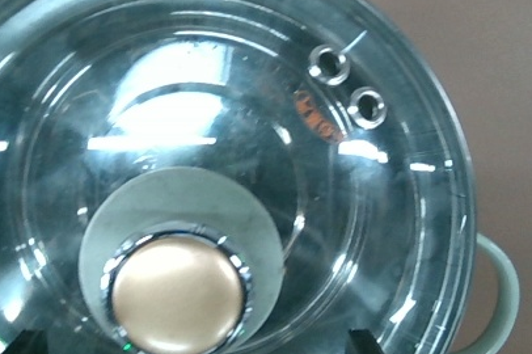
Input: width of the tan knob in mm?
Output: 36 mm
Input: Distance between the lid seen at (134, 196) and the tan knob seen at (177, 290) please
Use mm.
Output: 37 mm
Input: What's the z-distance of the tan knob from the camera in mm?
Output: 145 mm
Input: What's the z-distance of the lid seen at (134, 196) from the camera in mm?
Output: 167 mm
